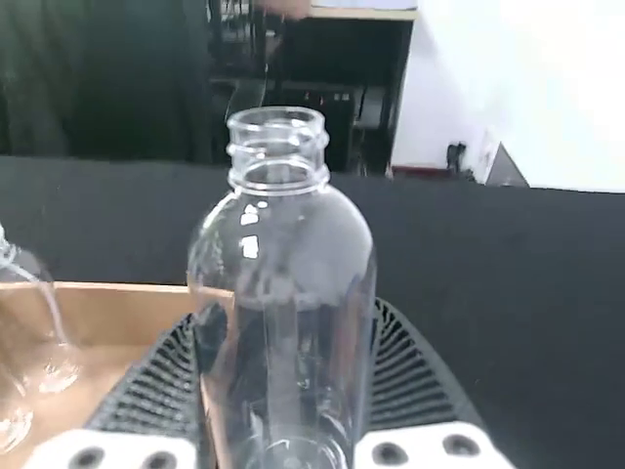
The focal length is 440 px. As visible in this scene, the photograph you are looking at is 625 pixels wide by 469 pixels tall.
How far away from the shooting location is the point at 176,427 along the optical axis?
0.335 ft

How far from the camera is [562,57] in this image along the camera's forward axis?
975mm

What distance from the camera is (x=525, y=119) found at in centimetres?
117.8

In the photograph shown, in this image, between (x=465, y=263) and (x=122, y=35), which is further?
(x=122, y=35)

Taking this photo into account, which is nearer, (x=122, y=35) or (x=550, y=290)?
(x=550, y=290)

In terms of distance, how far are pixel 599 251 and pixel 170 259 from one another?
0.34 metres

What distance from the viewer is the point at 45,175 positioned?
0.44 metres

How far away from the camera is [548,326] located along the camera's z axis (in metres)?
0.30

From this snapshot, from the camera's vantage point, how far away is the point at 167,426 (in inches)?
4.03

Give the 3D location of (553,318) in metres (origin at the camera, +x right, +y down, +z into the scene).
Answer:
(0.167, 0.059, 0.303)

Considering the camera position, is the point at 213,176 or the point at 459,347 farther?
the point at 213,176

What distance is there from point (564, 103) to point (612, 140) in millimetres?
204

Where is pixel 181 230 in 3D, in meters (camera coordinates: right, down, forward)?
(-0.108, -0.001, 0.378)

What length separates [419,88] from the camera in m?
1.77

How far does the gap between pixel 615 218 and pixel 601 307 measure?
119 mm

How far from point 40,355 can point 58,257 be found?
99mm

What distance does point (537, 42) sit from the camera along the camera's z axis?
1.11 m

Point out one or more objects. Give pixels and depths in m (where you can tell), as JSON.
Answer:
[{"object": "clear bottle", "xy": [20, 406]}, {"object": "cardboard box", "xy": [108, 298], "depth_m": 0.284}, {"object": "uncapped bottle", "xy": [283, 226]}]
